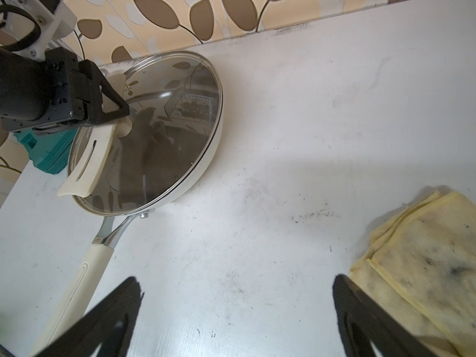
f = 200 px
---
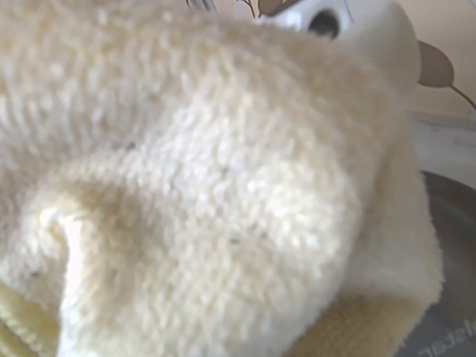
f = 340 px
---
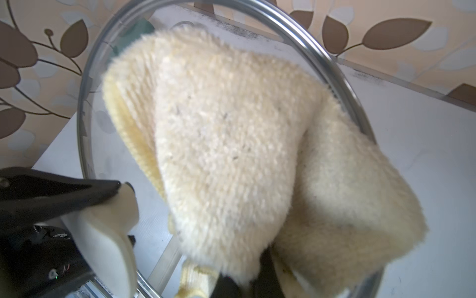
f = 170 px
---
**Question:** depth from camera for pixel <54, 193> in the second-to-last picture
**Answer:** 2.0 inches

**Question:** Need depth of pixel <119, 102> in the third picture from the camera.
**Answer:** 2.7 inches

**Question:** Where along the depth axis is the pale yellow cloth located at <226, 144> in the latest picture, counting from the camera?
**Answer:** 2.5 inches

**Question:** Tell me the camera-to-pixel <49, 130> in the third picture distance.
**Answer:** 21.5 inches

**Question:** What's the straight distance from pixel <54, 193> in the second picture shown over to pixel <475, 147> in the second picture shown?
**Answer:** 23.0 inches

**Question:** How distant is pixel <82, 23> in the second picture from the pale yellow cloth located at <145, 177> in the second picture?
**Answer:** 0.9 inches

